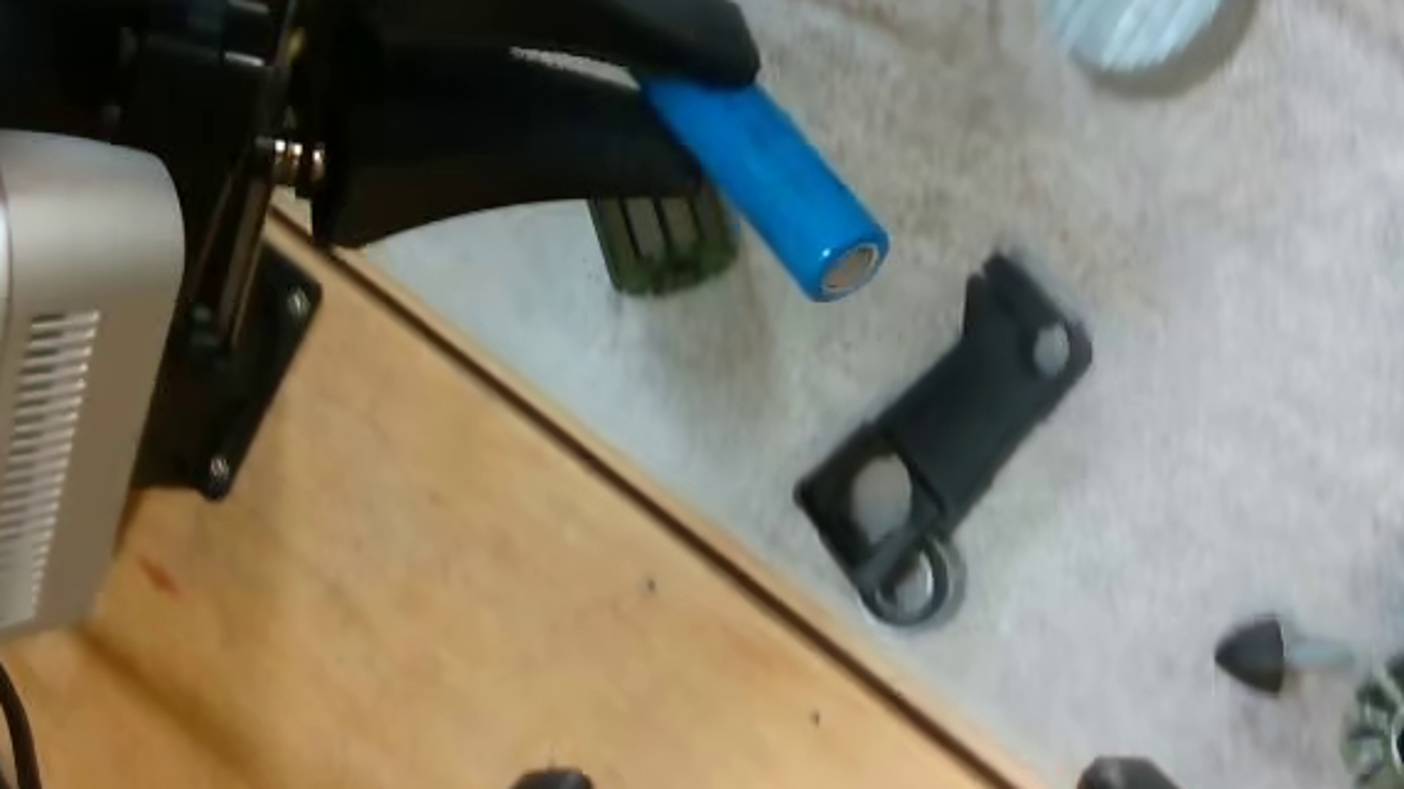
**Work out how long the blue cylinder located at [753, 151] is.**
around 4.8 cm

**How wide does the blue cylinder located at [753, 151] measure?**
around 1.8 cm

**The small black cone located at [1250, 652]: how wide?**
around 1.6 cm

